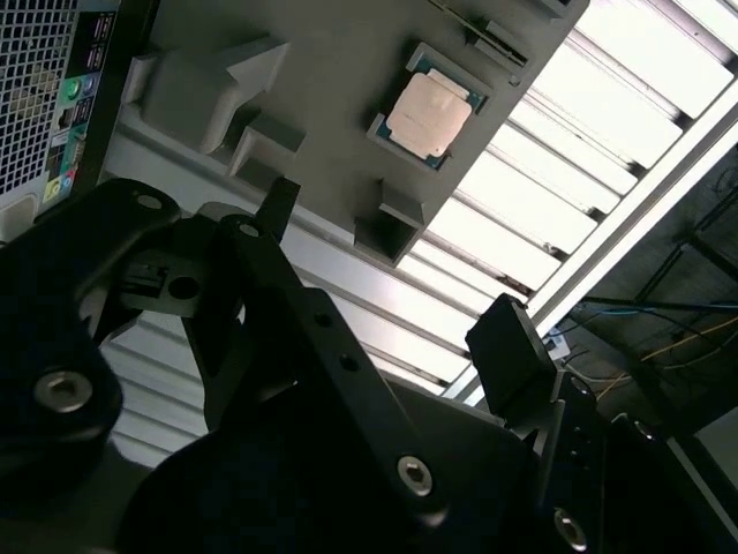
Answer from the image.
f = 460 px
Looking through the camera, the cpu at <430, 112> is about 28.2 cm away.
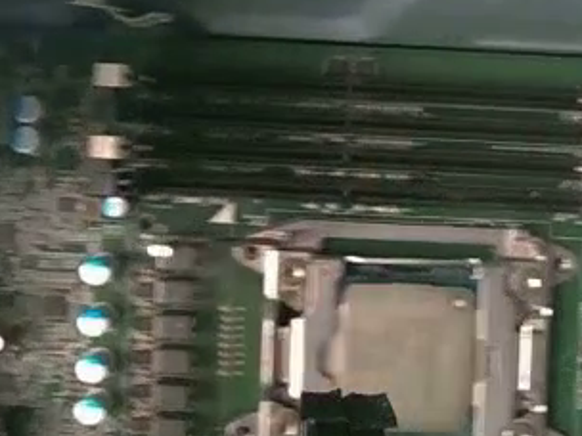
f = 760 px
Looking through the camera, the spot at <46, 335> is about 23.6 cm away.
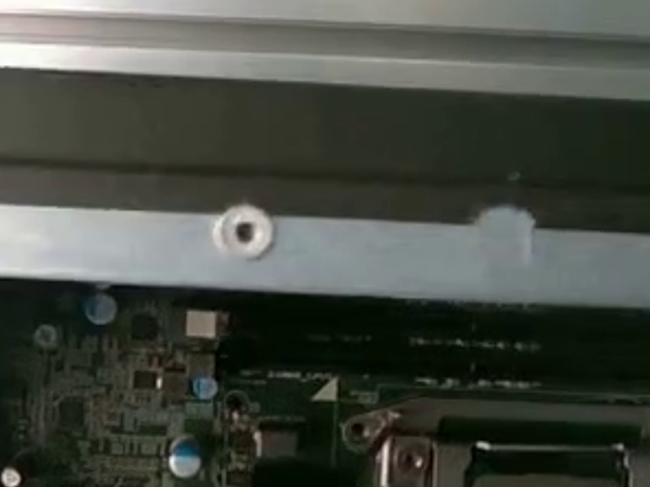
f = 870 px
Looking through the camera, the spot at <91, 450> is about 22.8 cm away.
